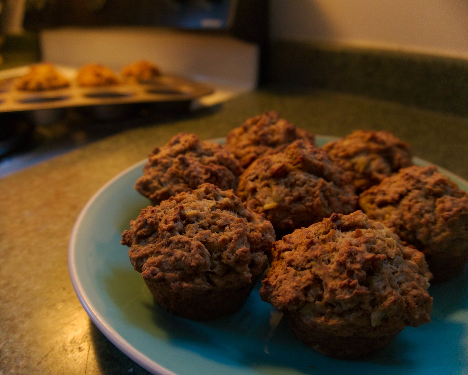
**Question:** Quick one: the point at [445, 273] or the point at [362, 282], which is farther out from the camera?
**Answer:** Farther: the point at [445, 273]

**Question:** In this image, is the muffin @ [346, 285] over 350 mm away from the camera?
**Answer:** No.

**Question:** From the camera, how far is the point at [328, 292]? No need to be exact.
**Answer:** Depth: 240 mm.

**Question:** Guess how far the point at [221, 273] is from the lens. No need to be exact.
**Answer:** Around 258 mm.

